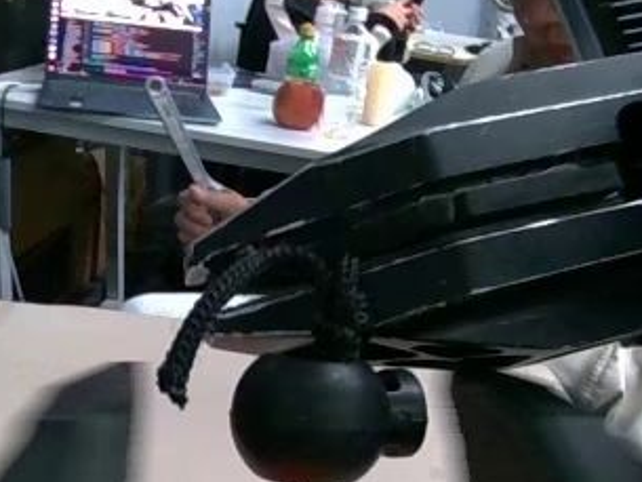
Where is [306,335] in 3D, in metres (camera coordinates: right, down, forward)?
(-0.002, 0.011, 0.099)

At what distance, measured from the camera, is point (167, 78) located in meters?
1.616

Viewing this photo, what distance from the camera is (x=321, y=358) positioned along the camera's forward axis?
0.314 feet

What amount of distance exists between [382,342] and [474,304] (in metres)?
0.012

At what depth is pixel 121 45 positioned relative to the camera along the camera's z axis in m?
1.587

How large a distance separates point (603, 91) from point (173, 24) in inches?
62.09

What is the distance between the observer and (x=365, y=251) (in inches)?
3.94

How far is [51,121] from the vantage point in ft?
4.608

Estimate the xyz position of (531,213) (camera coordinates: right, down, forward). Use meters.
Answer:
(0.025, -0.003, 0.106)

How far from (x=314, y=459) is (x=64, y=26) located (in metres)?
1.599

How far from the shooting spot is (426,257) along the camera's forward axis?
0.100 meters

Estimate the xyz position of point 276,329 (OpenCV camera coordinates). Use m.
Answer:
(-0.005, 0.011, 0.099)

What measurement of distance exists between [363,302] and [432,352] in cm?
1.5

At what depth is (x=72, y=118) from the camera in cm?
140.0

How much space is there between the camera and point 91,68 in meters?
1.581

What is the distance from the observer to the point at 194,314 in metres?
0.095
